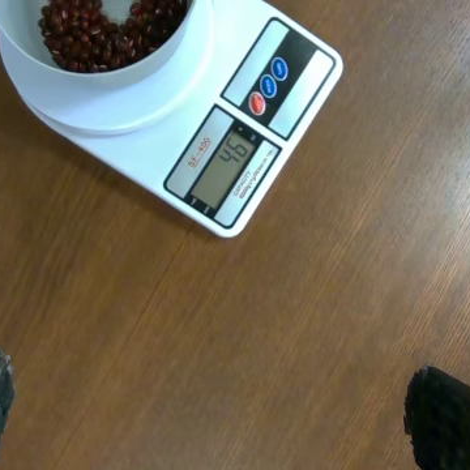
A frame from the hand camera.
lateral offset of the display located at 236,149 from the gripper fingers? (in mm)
right by 15
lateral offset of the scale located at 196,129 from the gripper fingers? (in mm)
left by 13
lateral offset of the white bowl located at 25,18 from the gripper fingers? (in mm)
left by 118
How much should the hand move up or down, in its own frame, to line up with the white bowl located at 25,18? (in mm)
up by 78
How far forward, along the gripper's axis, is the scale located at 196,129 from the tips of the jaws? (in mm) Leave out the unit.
220
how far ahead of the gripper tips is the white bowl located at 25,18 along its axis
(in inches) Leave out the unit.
8.7
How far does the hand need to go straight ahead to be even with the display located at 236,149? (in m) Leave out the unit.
0.217
